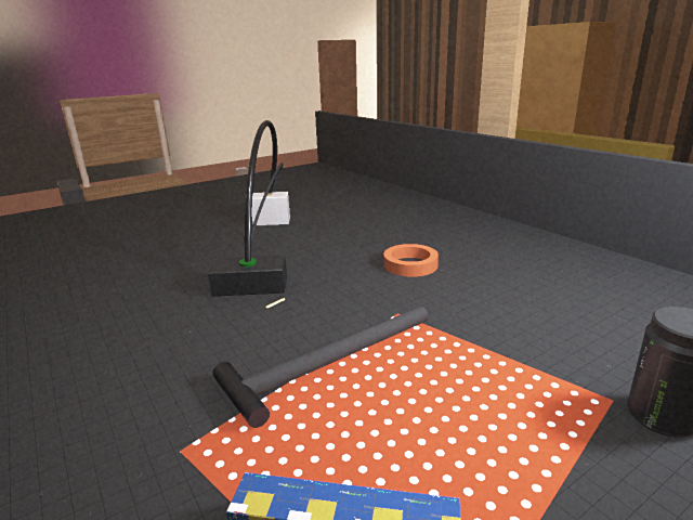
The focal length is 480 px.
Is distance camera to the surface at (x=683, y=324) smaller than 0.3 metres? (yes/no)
No
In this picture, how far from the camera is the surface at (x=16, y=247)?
1.113 metres
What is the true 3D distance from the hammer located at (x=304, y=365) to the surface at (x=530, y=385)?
0.285 metres
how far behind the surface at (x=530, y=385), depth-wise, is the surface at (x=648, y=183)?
0.290 metres
